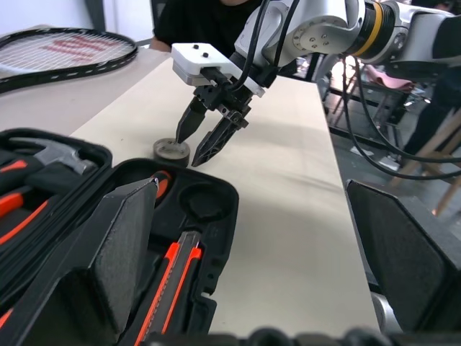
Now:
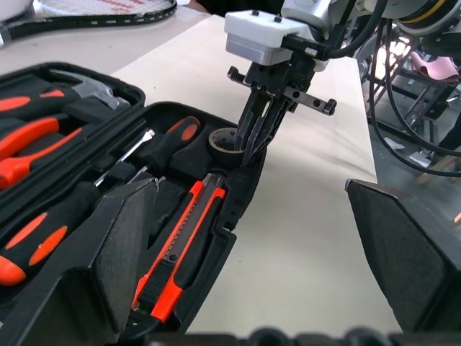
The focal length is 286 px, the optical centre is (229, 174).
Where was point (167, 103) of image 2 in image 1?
[135, 160]
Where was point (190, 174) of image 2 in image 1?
[165, 235]
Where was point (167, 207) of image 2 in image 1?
[144, 278]
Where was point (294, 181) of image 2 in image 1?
[269, 225]
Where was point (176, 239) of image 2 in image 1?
[155, 314]
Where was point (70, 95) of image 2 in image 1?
[34, 164]
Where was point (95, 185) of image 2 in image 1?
hidden
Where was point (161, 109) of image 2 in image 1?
[130, 168]
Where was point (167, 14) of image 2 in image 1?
[129, 58]
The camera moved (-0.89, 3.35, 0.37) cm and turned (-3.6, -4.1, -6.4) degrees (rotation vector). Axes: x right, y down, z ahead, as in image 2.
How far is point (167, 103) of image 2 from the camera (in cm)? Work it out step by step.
Match in image 1: (135, 160)
Lens distortion: small
Without the rotation = (135, 160) rotated by (3.6, 4.1, 6.4) degrees = (160, 133)
Parallax in y = 133 - 103 = 30 px
Pixels from centre = 133 - 174 = -41 px
Depth = (focal length * move down - pixels from centre * move ahead) / parallax = (286 * 3.35 - (-41) * 0.37) / 30 = (958.1 - (-15.17)) / 30 = 973.27 / 30 = 32.4 cm
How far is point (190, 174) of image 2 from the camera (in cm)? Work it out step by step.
Match in image 1: (165, 235)
Lens distortion: small
Without the rotation = (165, 235) rotated by (3.6, 4.1, 6.4) degrees = (181, 210)
Parallax in y = 210 - 174 = 36 px
Pixels from centre = 210 - 174 = 36 px
Depth = (focal length * move down - pixels from centre * move ahead) / parallax = (286 * 3.35 - 36 * 0.37) / 36 = (958.1 - 13.32) / 36 = 944.78 / 36 = 26.2 cm
